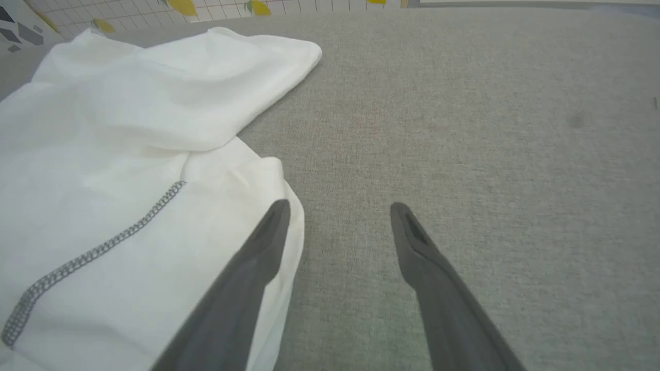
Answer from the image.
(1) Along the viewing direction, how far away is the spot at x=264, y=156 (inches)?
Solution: Approx. 7.2 in.
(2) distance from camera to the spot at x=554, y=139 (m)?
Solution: Approx. 0.169 m.
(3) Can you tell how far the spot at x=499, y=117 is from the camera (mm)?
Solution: Approx. 182 mm.
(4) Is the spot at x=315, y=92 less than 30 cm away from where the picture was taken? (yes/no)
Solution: Yes.
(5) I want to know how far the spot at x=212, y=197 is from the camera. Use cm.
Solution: Approx. 17.0 cm.
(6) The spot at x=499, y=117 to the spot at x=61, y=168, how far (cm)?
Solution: Approx. 31.8 cm.
